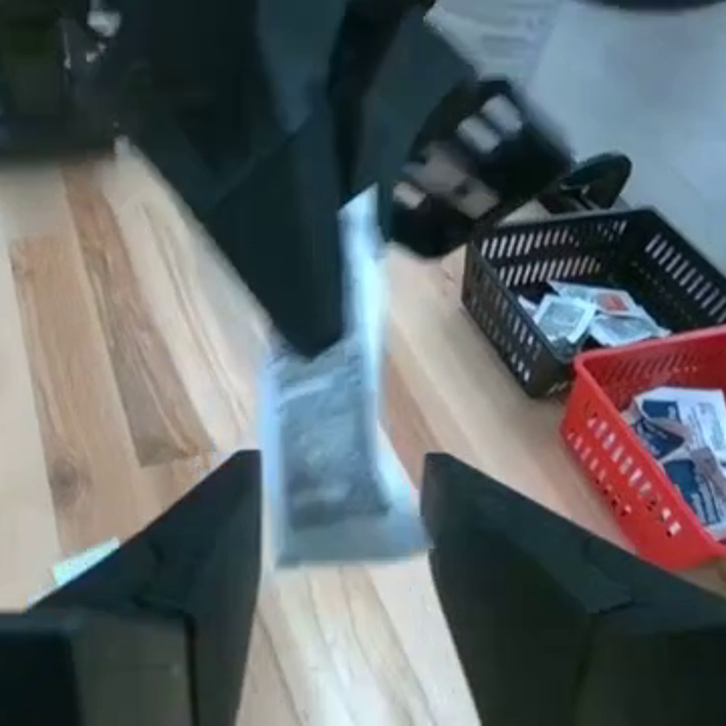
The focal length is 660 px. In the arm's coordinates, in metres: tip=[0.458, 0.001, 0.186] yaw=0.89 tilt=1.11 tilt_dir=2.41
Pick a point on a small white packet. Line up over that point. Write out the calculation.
Small white packet: pixel (331, 432)
Where the gripper would land: (347, 477)
Offset right in the picture ≈ -0.003 m
Offset up in the picture ≈ 0.007 m
Picture right, in the arm's axes = (cos(yaw), sin(yaw)) = (cos(0.89), sin(0.89)) = (0.629, 0.777)
Picture up, in the arm's axes = (-sin(yaw), cos(yaw)) = (-0.777, 0.629)
Move = offset right × picture right + offset up × picture up = -0.003 × (0.629, 0.777) + 0.007 × (-0.777, 0.629) = (-0.007, 0.002) m
New position = tip + move = (0.458, 0.001) + (-0.007, 0.002) = (0.451, 0.003) m
Distance to move = √((-0.007)² + 0.002²) = 0.007 m
Lined up before moving (within 0.02 m)? 0.007 < 0.02, so yes
